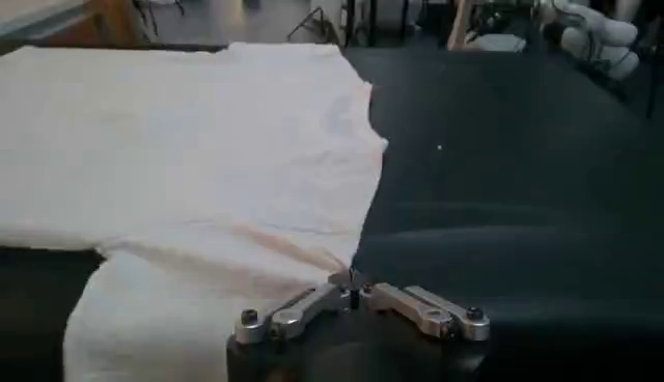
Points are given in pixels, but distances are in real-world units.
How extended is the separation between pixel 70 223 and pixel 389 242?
0.919 ft

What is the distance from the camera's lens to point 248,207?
0.317 m

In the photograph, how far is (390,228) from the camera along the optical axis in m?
0.299

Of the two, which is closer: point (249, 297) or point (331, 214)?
point (249, 297)

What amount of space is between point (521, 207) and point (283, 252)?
0.752ft

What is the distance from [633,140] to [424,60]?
34.4 centimetres

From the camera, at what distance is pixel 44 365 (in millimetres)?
212

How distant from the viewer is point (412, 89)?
1.722 ft

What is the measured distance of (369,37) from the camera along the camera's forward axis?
2.465 meters

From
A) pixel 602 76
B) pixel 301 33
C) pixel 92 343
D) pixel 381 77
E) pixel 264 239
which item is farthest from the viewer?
pixel 301 33

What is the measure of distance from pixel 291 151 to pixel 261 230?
0.130m

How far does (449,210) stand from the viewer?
31.8 centimetres

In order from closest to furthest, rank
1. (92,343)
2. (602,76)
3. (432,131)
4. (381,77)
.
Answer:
(92,343) → (432,131) → (381,77) → (602,76)

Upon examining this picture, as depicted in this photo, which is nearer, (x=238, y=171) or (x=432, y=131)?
(x=238, y=171)

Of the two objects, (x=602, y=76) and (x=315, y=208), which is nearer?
(x=315, y=208)

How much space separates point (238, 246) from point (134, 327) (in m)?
0.089

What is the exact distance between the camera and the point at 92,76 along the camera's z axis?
54.5 cm

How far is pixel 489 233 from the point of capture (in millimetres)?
296

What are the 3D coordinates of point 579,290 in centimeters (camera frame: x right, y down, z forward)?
(18.6, 7.1, 25.3)

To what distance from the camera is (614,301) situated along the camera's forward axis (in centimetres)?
24.6

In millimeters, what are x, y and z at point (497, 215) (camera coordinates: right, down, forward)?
(152, 18, 314)

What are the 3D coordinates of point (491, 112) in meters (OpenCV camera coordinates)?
(0.221, -0.117, 0.474)

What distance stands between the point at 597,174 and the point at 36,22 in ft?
4.011
